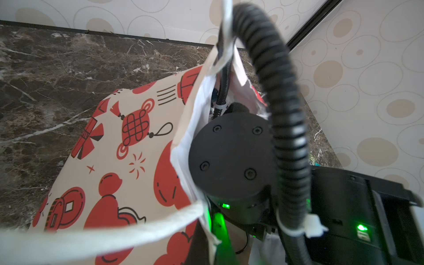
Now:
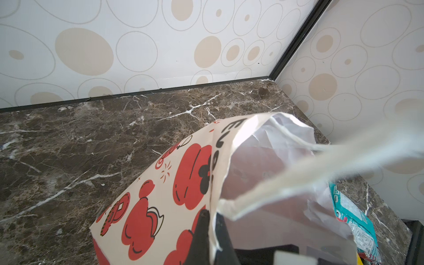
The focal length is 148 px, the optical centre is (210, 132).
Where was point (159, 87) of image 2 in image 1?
[166, 37]
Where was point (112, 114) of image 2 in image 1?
[114, 55]
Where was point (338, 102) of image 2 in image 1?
[338, 92]
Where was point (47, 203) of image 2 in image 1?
[46, 133]
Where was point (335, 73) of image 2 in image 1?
[344, 62]
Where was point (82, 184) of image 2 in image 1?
[83, 122]
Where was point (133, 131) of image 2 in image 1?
[137, 79]
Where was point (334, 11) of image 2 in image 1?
out of view
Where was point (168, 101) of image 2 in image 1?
[175, 55]
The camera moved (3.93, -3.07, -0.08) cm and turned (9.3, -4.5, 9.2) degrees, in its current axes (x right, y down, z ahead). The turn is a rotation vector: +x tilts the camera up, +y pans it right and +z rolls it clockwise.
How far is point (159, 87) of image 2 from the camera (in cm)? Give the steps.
Match in image 1: (166, 37)
Lens distortion: small, but non-square pixels can throw off triangulation
Depth ≈ 50.5 cm
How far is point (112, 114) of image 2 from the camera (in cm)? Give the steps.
Match in image 1: (114, 55)
Lens distortion: small, but non-square pixels can throw off triangulation
Depth ≈ 38.4 cm
